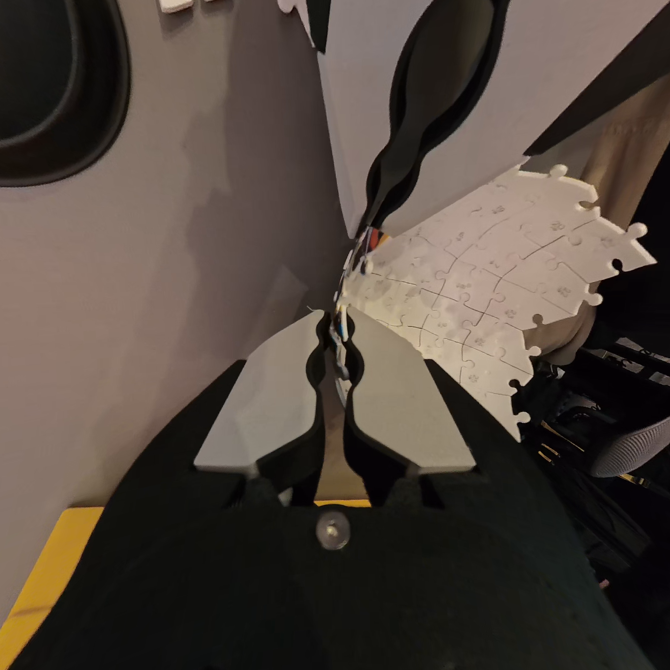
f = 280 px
The spot at (525, 71) appears at a camera distance of 60 mm.
The range from the camera to the spot at (470, 29) is 128 mm.
The spot at (521, 447) lies at roughly 67 mm from the camera.
The depth of the spot at (62, 311) is 116 mm.
In this image, the depth of the spot at (38, 530) is roughly 155 mm.
distance from the spot at (62, 311) to the spot at (525, 71) is roughly 170 mm
In this image, the depth of the spot at (59, 410) is roughly 132 mm.
